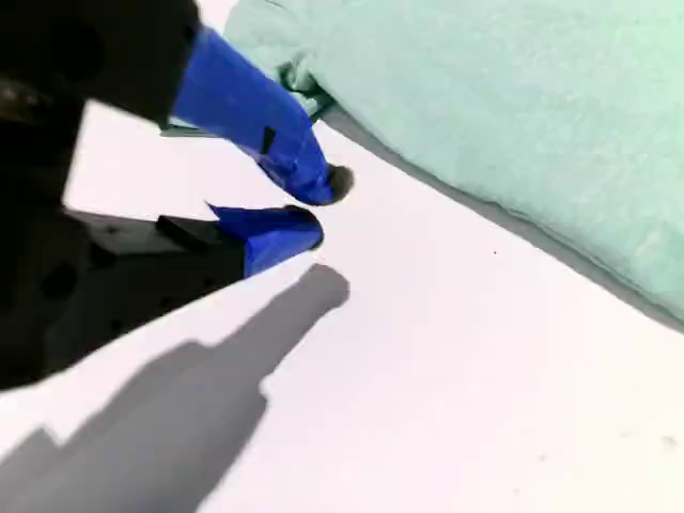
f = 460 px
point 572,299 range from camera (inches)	5.1
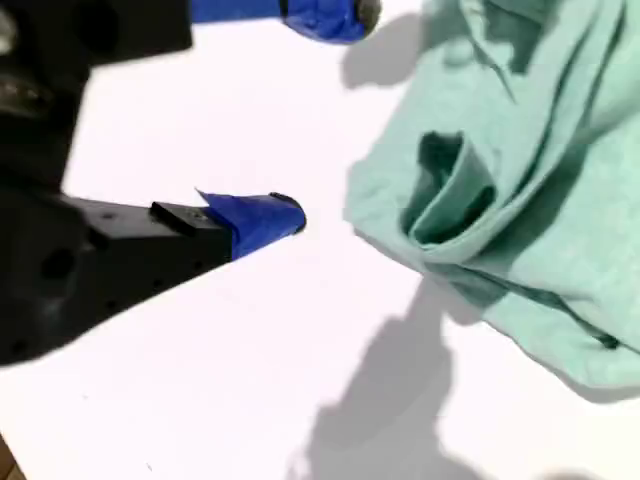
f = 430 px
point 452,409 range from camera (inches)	6.7
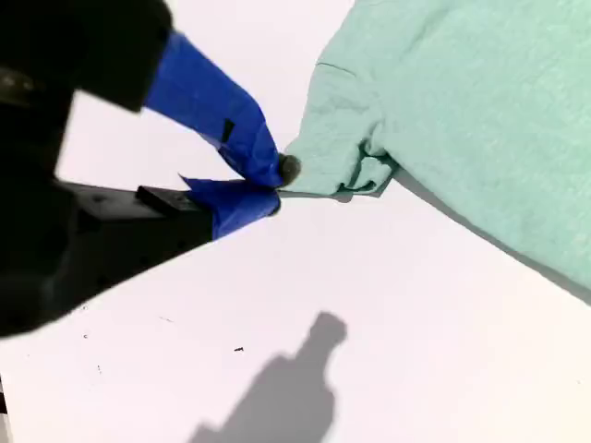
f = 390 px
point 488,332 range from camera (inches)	5.6
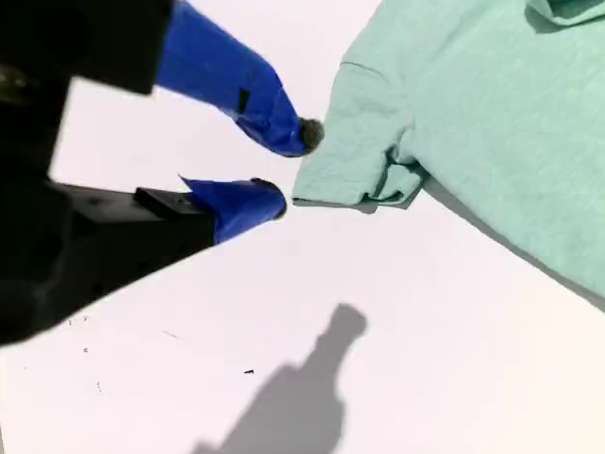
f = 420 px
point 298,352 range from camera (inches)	7.3
